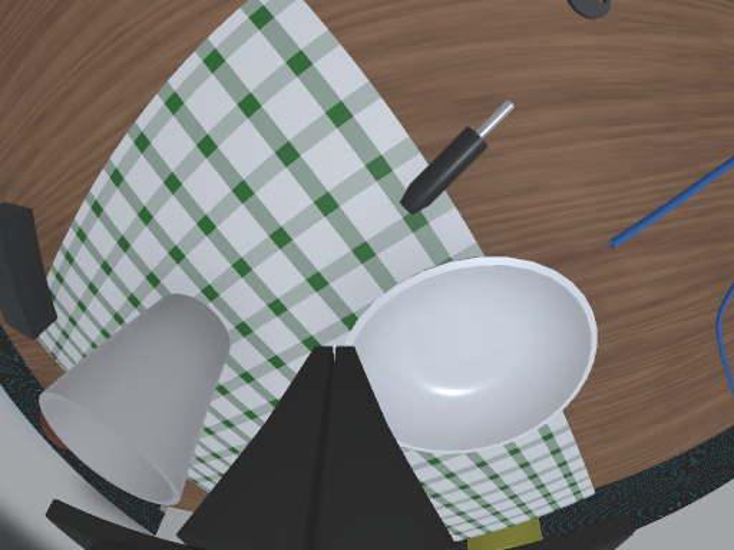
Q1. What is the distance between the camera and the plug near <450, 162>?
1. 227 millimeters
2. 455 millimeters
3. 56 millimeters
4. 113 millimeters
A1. 4

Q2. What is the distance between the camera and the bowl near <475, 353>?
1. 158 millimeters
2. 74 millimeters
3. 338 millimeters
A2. 1

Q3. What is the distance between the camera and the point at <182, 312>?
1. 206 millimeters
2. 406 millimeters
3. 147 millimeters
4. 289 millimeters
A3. 3

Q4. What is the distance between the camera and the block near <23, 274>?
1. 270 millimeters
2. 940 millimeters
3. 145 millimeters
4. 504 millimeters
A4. 3

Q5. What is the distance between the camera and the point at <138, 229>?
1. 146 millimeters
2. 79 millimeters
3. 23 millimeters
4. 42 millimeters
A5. 1

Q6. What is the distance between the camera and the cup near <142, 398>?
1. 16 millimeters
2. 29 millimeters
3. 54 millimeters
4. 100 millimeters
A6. 4

